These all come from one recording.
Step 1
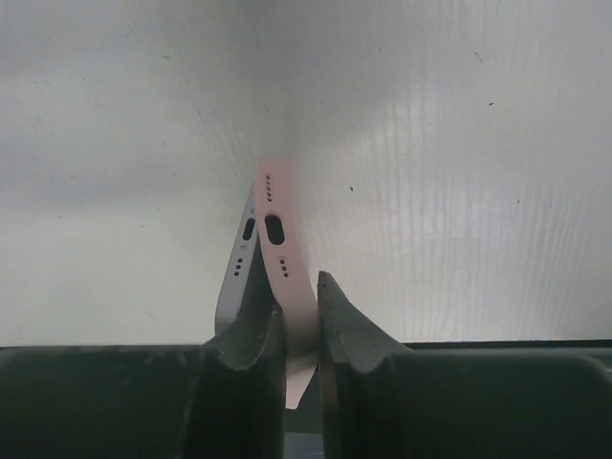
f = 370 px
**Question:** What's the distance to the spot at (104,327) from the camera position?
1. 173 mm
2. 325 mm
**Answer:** 2. 325 mm

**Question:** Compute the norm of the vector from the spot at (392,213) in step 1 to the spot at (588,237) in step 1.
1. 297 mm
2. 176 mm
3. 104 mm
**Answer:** 3. 104 mm

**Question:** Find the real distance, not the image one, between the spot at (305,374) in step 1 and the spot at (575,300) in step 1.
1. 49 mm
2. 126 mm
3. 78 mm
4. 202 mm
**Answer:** 4. 202 mm

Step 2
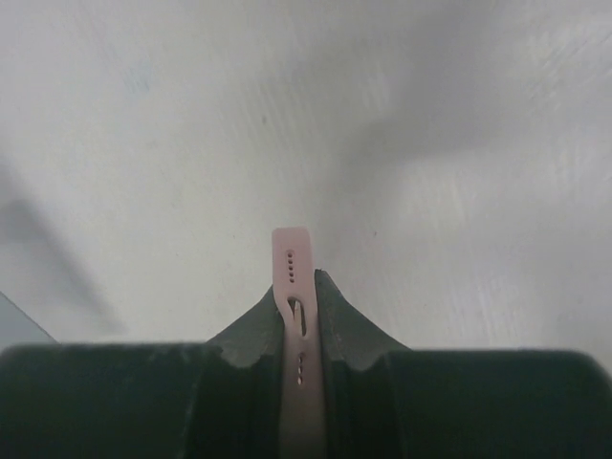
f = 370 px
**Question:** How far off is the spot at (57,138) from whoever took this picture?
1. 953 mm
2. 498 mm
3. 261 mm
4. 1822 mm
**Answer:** 3. 261 mm

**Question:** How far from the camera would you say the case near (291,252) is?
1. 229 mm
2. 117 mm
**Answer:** 2. 117 mm

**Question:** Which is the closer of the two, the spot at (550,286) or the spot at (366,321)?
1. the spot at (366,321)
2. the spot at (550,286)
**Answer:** 1. the spot at (366,321)

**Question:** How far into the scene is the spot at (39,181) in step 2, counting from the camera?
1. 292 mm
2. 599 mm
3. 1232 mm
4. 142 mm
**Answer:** 1. 292 mm

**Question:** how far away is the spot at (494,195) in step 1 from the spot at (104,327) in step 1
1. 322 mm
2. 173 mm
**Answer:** 1. 322 mm

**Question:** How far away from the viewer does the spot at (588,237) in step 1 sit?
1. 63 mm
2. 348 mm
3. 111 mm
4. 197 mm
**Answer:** 4. 197 mm

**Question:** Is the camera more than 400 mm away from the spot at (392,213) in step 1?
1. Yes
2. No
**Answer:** 2. No

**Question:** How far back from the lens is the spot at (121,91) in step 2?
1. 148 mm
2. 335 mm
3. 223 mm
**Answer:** 3. 223 mm

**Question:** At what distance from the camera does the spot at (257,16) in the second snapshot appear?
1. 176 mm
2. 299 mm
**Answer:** 1. 176 mm

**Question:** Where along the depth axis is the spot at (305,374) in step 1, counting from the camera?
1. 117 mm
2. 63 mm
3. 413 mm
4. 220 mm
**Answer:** 1. 117 mm

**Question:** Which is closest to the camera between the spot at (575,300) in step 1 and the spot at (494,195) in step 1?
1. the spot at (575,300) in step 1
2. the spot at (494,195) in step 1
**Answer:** 2. the spot at (494,195) in step 1

